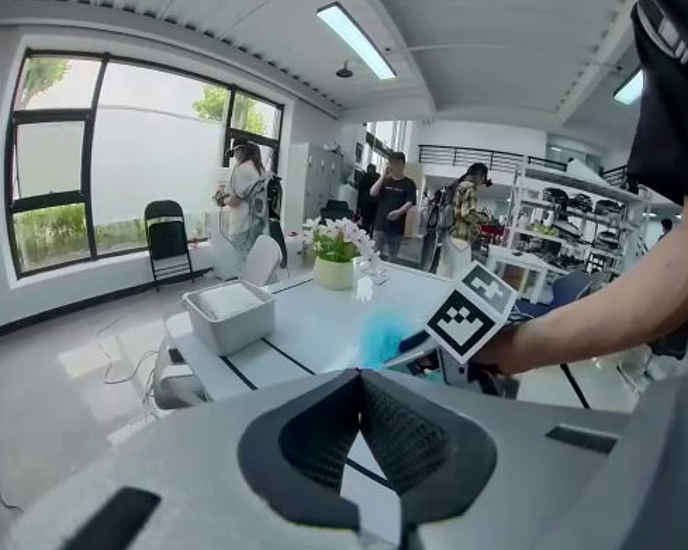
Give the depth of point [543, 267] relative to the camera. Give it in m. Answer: 1.489 meters.
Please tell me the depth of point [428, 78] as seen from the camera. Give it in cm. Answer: 200.8 centimeters.
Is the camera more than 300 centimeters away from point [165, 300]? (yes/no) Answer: No.
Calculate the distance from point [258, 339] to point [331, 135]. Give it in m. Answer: 4.426 meters.
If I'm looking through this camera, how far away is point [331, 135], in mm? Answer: 3728 millimeters.
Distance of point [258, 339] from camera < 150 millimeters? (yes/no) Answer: No.
